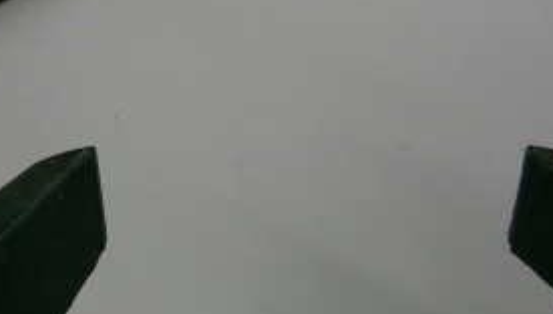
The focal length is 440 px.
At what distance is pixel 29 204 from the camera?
0.072 meters

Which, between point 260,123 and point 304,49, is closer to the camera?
point 260,123

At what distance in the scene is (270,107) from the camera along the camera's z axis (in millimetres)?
273

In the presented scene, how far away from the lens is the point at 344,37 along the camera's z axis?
0.316m

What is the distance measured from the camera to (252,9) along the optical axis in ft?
1.163

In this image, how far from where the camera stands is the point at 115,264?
0.209 meters

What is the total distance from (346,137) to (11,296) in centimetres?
20.3

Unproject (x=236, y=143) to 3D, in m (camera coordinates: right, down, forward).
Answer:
(-0.024, -0.008, 0.254)

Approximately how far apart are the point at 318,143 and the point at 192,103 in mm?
89

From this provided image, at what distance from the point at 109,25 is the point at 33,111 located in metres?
0.108

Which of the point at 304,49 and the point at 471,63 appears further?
the point at 304,49

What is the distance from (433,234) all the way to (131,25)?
0.935 ft

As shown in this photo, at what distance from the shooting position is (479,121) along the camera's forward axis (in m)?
0.249

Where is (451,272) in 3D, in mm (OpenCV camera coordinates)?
(75, 50, 192)

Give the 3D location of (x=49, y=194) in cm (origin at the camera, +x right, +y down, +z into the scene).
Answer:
(-4.0, 0.6, 7.6)

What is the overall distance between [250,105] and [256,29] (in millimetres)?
88

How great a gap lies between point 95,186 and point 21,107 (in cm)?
25.1

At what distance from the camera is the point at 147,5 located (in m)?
0.376

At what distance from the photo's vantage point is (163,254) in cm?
21.0

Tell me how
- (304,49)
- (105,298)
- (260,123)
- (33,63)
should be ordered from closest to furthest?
(105,298) < (260,123) < (304,49) < (33,63)

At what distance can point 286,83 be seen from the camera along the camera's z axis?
0.943 feet

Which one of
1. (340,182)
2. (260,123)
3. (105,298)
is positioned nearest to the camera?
(105,298)

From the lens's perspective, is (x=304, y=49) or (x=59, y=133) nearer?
(x=59, y=133)
